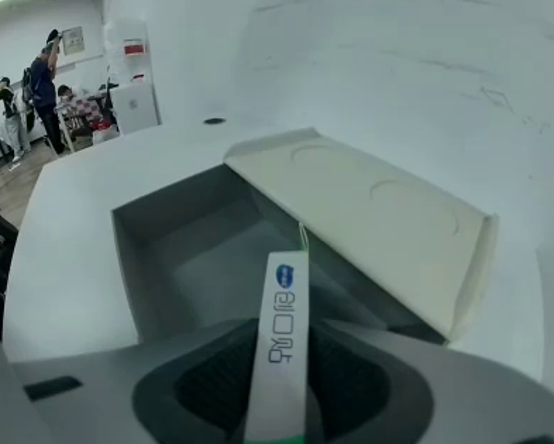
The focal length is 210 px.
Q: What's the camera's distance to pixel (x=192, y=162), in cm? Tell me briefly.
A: It's about 34.8 cm away.
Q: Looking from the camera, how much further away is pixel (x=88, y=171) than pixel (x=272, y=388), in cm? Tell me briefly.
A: Around 25.4 cm, I think.
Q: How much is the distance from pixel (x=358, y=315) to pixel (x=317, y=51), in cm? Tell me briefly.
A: 46.4 cm or so.
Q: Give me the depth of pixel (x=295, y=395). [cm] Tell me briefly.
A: 7.9 cm.
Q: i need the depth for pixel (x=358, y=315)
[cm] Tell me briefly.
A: It's about 14.8 cm away.
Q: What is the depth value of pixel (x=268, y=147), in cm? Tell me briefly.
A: I'd say 22.5 cm.
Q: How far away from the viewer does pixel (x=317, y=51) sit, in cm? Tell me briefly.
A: 35.4 cm from the camera.
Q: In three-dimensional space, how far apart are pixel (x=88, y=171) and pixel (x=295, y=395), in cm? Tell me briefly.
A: Around 48.9 cm, point to point.
